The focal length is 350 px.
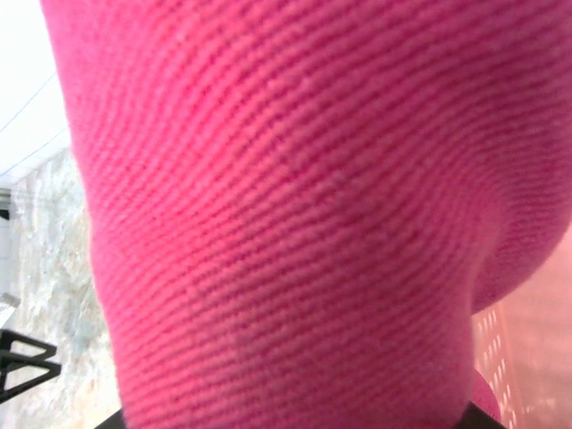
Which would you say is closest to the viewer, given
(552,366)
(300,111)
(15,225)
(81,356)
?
(300,111)

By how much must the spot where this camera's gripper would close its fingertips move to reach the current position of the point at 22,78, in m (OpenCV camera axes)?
(-0.364, -0.221, 0.376)

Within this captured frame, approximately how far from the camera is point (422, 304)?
62 mm

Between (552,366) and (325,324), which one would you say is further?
(552,366)

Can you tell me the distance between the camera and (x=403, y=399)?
6.2 cm

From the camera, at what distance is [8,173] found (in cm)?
79.2

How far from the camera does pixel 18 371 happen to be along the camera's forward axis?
0.482 metres

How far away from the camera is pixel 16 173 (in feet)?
2.619

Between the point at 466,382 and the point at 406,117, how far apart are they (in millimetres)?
52

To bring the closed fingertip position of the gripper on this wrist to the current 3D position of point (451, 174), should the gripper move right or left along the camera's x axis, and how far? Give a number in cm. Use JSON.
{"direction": "right", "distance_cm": 2.7}

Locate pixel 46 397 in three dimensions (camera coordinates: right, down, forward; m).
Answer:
(-0.440, 0.329, 0.629)

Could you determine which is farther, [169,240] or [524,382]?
[524,382]

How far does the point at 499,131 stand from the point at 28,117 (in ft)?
2.305

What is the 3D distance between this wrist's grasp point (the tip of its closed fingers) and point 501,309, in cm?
20.1

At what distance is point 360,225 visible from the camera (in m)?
0.057

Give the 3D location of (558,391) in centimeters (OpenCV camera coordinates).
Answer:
(16.4, 10.7, 21.3)

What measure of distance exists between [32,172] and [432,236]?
930 mm

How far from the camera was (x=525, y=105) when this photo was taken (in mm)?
61

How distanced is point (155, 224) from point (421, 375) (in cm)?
5.3

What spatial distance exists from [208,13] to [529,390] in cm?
27.7

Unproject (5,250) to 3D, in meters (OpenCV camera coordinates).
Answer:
(-0.705, 0.087, 0.862)

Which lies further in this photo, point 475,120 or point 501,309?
point 501,309

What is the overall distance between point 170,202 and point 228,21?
2.9 centimetres

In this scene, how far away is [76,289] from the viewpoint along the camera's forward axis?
0.601 m

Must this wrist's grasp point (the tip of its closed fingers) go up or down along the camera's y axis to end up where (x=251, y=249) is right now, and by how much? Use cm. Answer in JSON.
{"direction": "up", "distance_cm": 2.9}

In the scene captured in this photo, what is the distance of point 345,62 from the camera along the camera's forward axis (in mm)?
52

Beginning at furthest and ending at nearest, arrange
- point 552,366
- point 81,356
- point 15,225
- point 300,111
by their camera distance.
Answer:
point 15,225, point 81,356, point 552,366, point 300,111
